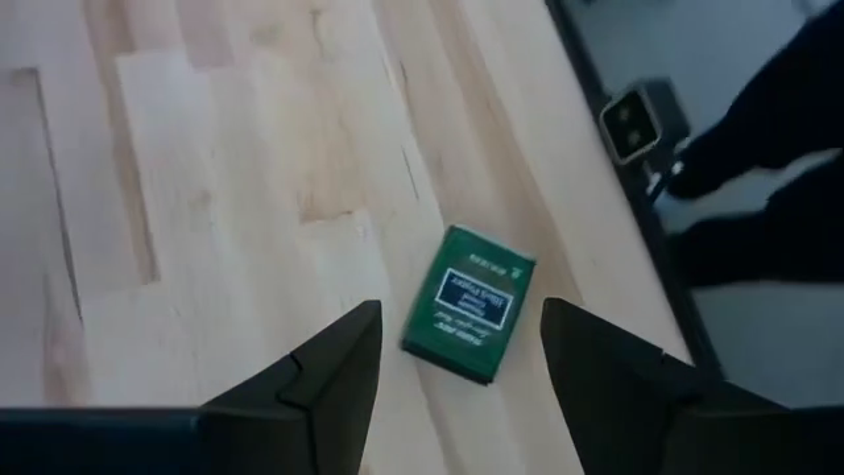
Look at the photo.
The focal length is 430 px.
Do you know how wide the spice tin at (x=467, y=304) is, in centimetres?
5.9

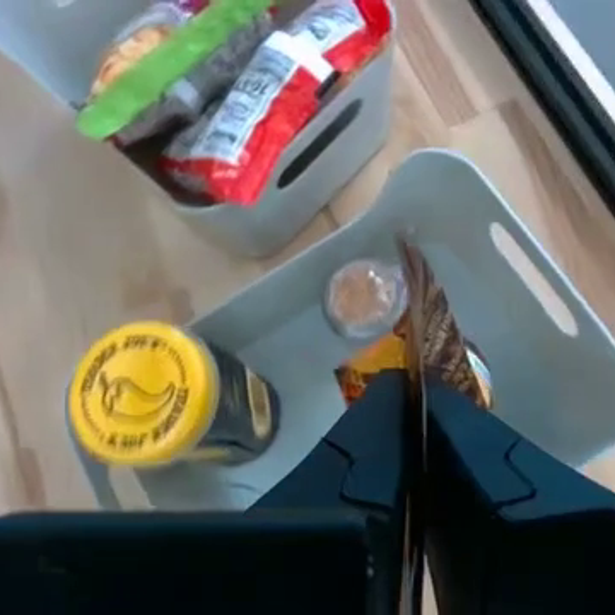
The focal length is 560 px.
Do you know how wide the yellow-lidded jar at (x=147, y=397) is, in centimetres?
4.7

